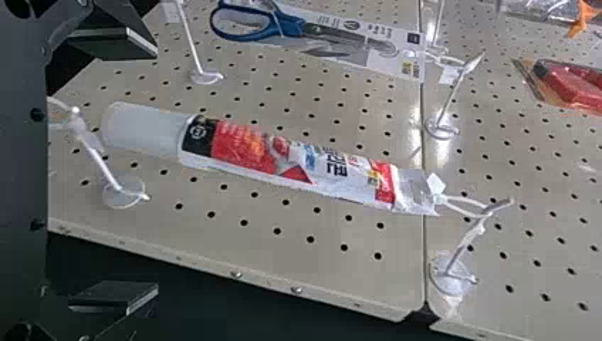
Estimate how far the point at (484, 152) lies from the point at (212, 100) in the physical scene. Answer in centimeters.

The distance is about 30.9 centimetres.

Estimate how far the point at (445, 95) lies from the point at (402, 210) in the physical scene. Answer in centimeters.

The distance is about 28.0 centimetres.

Estimate how far the point at (121, 108) lies from the point at (419, 219) in the physical scene. Answer in centimeters.

The distance is about 25.1 centimetres.

Work out which of the point at (484, 152) and the point at (121, 108) is closer to the camera.

The nearer one is the point at (121, 108).

